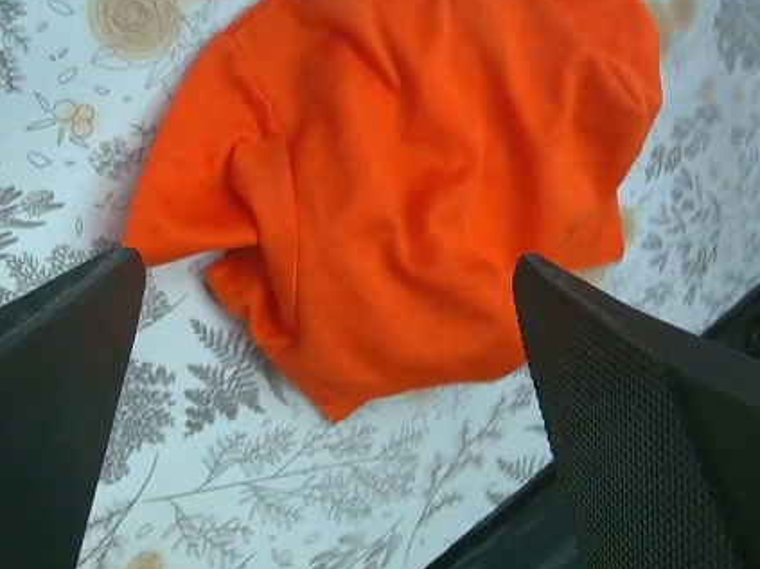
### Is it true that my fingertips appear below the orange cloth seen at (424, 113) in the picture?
yes

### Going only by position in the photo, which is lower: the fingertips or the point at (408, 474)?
the point at (408, 474)

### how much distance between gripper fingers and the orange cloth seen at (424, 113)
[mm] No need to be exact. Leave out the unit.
198

